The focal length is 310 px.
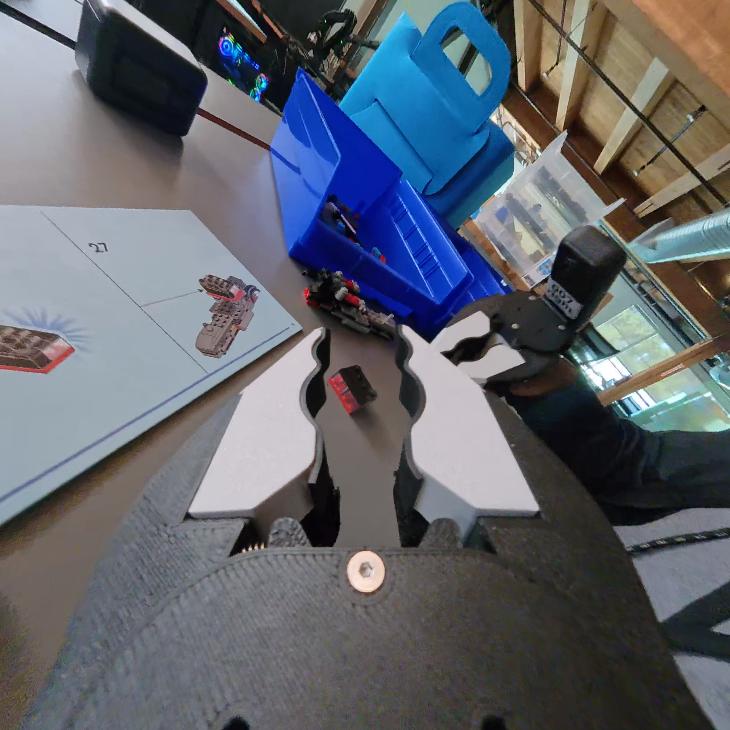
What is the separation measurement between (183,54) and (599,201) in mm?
1835

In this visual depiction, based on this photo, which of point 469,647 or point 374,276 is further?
point 374,276

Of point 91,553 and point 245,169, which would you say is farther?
point 245,169

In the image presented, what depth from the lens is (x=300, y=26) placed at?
10.751 ft

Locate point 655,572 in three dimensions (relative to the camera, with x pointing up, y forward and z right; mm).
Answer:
(-156, 229, 218)

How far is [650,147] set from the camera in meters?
4.59

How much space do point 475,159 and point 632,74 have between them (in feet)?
19.28

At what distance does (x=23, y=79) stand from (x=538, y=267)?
68.57 inches

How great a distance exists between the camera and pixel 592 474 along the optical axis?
361 millimetres

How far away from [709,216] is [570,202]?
10.643 ft

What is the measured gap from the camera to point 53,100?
209mm

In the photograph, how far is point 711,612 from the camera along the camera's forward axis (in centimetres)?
19.1

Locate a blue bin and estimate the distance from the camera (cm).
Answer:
(355,205), 55.1 cm

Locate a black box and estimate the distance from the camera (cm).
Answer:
[138,67], 23.9 cm

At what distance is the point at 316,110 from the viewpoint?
31.7cm

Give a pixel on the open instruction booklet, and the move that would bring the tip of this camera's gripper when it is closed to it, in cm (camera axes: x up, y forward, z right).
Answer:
(118,316), offset (0.8, 0.2, -12.4)

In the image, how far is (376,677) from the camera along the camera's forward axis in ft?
0.13

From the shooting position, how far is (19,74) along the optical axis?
20.0 centimetres

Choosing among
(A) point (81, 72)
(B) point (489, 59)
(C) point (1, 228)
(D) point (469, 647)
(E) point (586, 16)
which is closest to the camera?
(D) point (469, 647)

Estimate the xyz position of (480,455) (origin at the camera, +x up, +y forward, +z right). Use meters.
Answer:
(-0.022, 0.075, 0.028)
